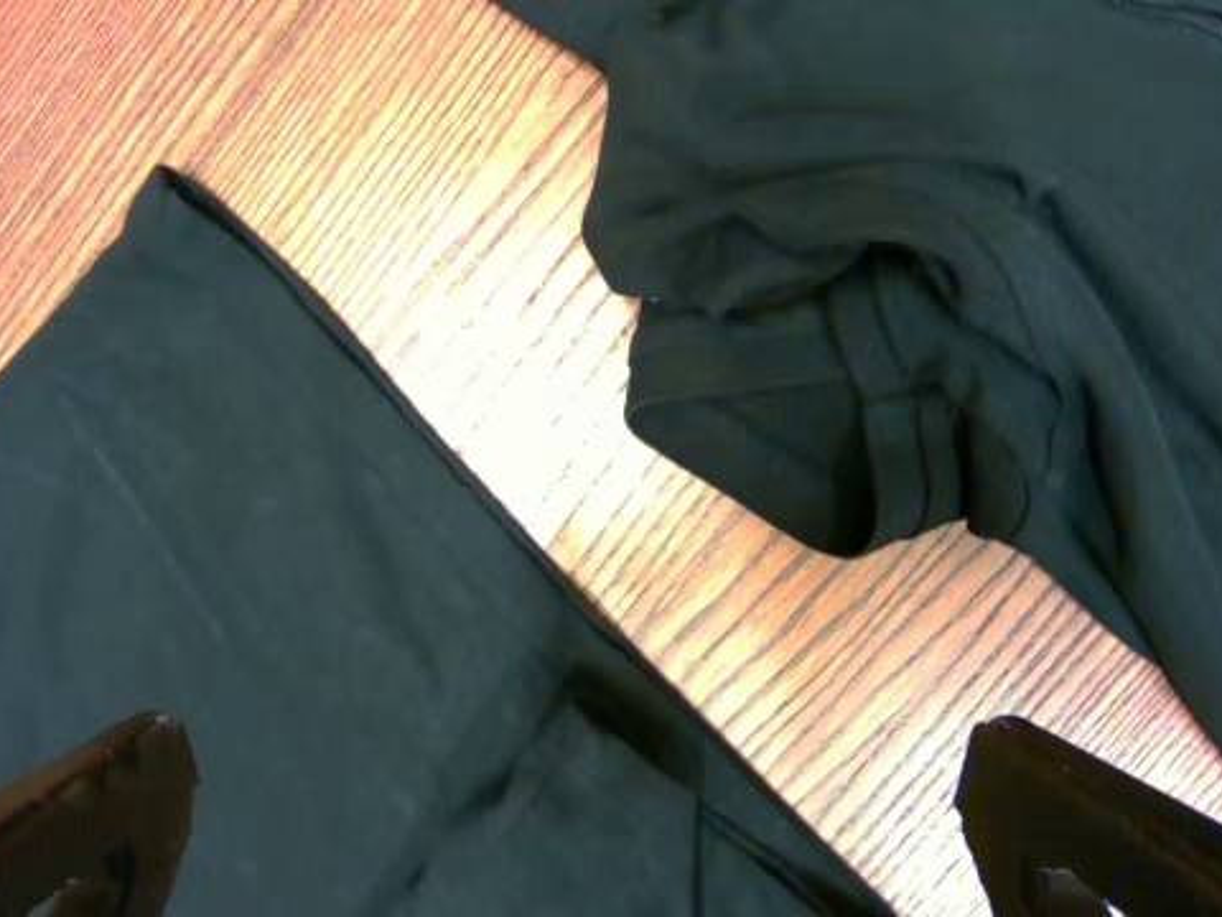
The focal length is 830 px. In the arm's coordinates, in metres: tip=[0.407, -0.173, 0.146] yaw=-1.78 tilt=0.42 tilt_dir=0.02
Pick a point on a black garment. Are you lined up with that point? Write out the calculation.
Black garment: at (194, 536)
Going straight down, the gripper lands at: (629, 562)
Offset right in the picture ≈ -0.139 m
Offset up in the picture ≈ 0.005 m
Picture right, in the arm's axes = (cos(yaw), sin(yaw)) = (cos(-1.78), sin(-1.78)) = (-0.208, -0.978)
Picture up, in the arm's axes = (-sin(yaw), cos(yaw)) = (0.978, -0.208)
Move = offset right × picture right + offset up × picture up = -0.139 × (-0.208, -0.978) + 0.005 × (0.978, -0.208) = (0.034, 0.135) m
New position = tip + move = (0.407, -0.173) + (0.034, 0.135) = (0.441, -0.038) m
Distance to move = √(0.034² + 0.135²) = 0.139 m
Lined up (within 0.02 m)? 0.139 ≥ 0.02, so no
